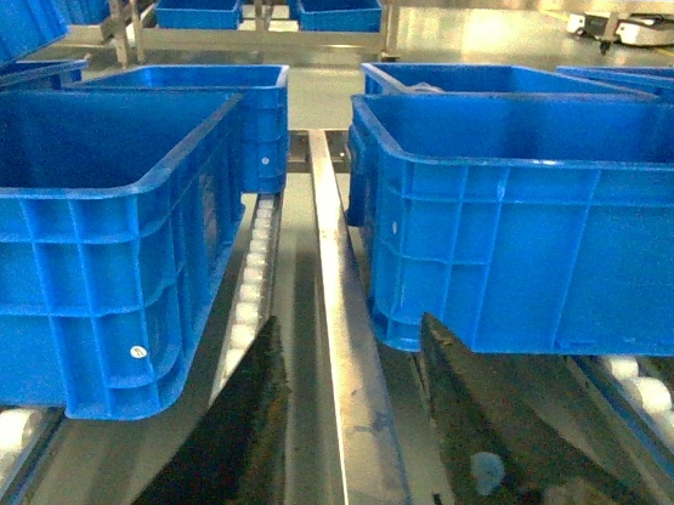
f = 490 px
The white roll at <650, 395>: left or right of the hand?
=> Right.
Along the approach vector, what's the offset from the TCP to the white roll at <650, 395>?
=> ~172 mm.
